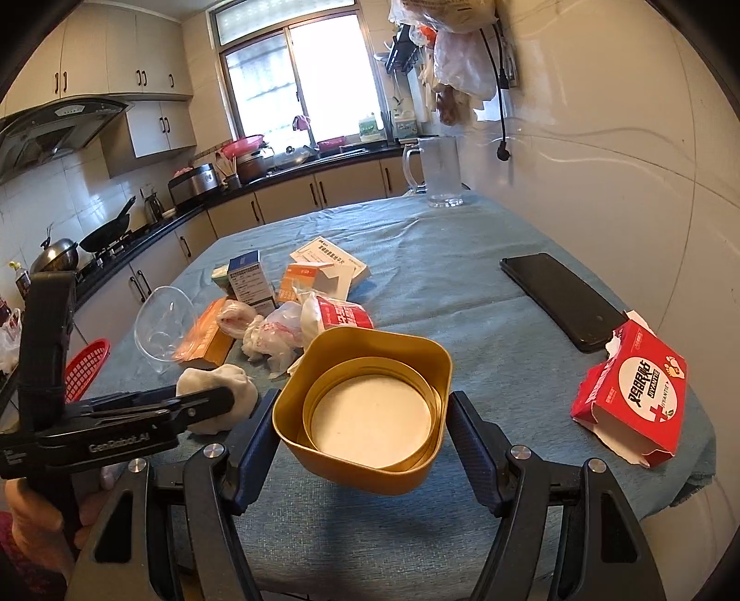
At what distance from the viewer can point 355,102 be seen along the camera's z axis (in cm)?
162.9

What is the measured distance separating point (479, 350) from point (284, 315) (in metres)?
0.162

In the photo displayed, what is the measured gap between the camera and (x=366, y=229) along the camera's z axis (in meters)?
0.497

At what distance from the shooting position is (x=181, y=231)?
125.8 cm

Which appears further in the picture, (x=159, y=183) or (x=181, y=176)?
(x=159, y=183)

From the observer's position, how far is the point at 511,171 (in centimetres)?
63.7

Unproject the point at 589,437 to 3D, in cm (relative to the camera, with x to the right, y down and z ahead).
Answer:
(14.4, 7.6, 12.7)

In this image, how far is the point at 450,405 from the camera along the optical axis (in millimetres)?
108

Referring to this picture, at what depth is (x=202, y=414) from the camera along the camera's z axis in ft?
0.489

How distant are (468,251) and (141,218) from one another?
208.8 cm

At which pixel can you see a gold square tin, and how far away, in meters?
[365, 407], 0.126 meters

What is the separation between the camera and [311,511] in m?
0.131

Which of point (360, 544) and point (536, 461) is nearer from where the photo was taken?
point (536, 461)

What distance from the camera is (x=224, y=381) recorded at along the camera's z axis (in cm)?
17.8

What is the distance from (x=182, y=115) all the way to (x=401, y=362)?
8.140 feet

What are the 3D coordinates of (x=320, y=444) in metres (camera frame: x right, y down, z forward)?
(-0.019, 0.054, 0.114)

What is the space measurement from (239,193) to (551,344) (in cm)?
173.6

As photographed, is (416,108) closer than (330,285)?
No
